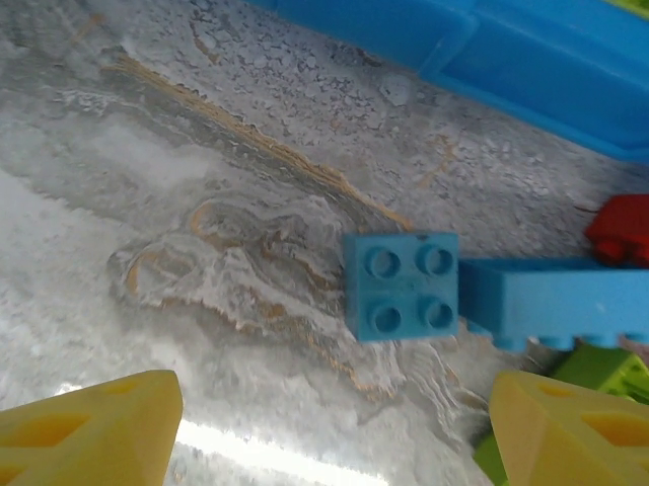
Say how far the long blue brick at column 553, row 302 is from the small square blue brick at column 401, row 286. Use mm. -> 43 millimeters or so.
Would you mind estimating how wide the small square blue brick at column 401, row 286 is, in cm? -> 3.4 centimeters
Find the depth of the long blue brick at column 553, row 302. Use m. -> 0.113 meters from the camera.
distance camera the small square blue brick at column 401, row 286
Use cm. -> It's 11.7 centimeters away.
